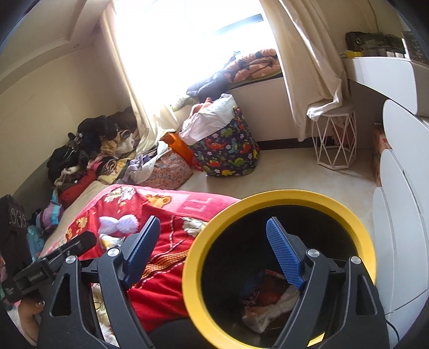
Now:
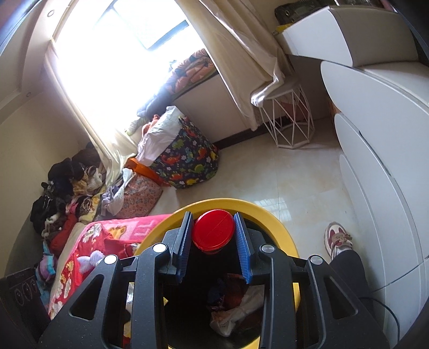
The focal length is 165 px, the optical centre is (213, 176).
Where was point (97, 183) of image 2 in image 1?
[128, 148]
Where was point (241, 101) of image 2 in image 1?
[297, 110]
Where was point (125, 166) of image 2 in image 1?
[161, 139]
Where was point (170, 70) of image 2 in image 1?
[232, 59]
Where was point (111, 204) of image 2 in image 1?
[138, 172]
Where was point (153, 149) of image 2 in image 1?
[200, 130]
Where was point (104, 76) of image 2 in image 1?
[160, 47]
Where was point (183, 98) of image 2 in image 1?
[239, 90]
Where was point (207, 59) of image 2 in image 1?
[272, 60]
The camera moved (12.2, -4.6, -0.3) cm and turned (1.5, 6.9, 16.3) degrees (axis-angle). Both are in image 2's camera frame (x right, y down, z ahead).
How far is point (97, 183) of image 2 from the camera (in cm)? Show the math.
Match in image 1: (128, 148)
Lens distortion: too large to triangulate
Depth ≈ 152.9 cm
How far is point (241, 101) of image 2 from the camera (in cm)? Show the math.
Match in image 1: (297, 110)
Lens distortion: too large to triangulate
Depth ≈ 104.2 cm
